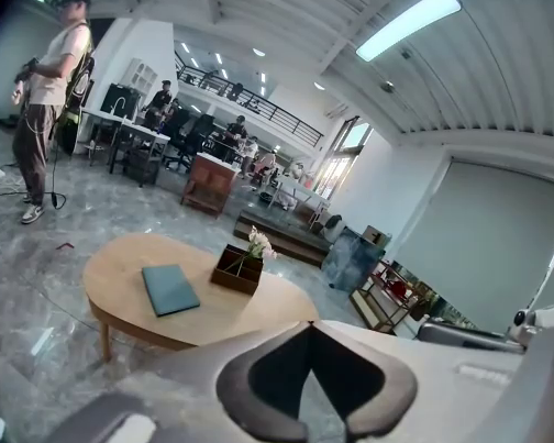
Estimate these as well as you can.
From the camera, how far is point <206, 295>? 58 cm
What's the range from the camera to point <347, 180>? 358 cm
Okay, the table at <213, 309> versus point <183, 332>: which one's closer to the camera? Point <183, 332>
